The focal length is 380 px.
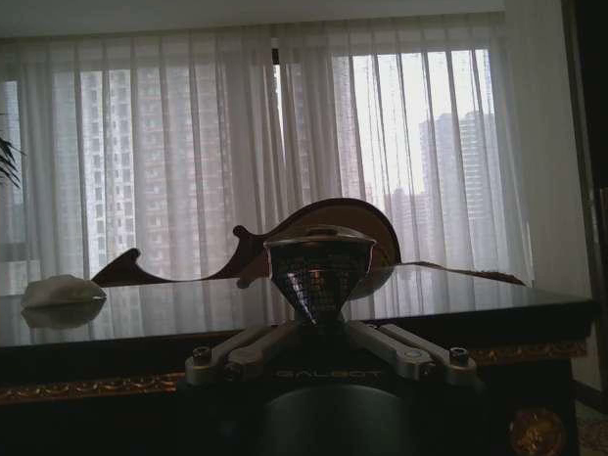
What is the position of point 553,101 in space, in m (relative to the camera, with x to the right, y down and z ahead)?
(1.199, -0.609, 1.836)

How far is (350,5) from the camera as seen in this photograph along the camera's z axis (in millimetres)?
2296

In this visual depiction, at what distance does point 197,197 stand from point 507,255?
213.1cm

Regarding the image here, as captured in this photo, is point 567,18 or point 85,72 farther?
point 85,72

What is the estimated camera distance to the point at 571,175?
5.786 feet

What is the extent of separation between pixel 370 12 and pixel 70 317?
2571 millimetres

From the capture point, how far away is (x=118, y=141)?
250.6 centimetres

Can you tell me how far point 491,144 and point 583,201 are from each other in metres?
1.061

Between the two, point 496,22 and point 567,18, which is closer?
point 567,18

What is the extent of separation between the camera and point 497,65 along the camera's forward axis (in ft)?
8.785

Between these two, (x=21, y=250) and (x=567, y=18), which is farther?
(x=21, y=250)

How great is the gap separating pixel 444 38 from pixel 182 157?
199.1cm

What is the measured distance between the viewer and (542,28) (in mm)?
1876

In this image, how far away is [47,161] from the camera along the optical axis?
2.496m

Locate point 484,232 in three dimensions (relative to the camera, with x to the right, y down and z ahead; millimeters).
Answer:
(1225, 30, 2607)

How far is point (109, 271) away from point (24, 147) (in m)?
1.317

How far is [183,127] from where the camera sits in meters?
2.530

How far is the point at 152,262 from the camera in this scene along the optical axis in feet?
8.111

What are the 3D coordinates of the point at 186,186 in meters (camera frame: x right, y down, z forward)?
(-0.774, -0.275, 2.511)

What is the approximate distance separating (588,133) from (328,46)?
5.524 feet

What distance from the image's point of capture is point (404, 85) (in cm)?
263.8
